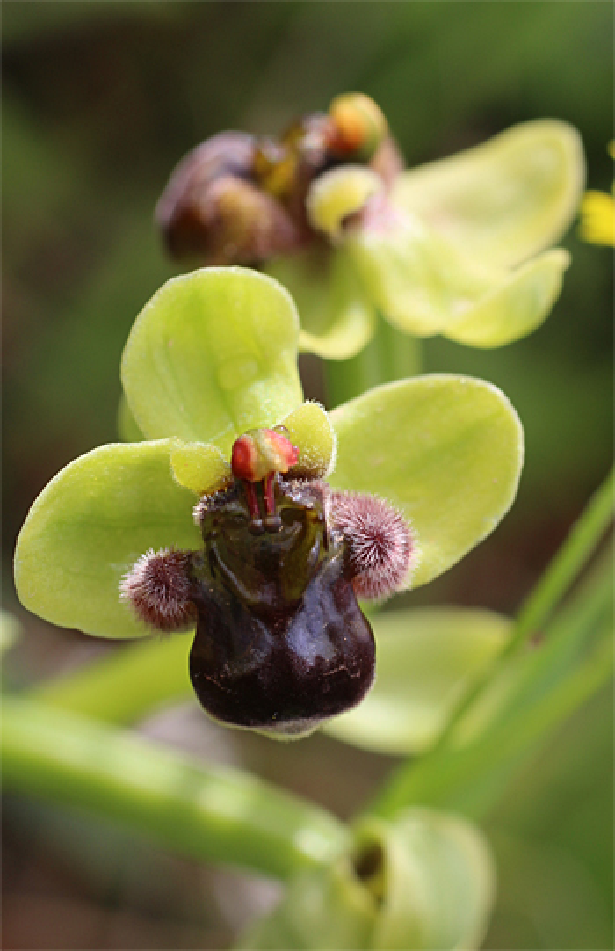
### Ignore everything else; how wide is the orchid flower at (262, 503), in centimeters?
2.1

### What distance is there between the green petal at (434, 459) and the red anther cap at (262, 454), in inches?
0.4

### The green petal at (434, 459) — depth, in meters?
0.069

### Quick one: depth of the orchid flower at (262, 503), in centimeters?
6.4

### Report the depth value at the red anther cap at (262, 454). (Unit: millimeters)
62

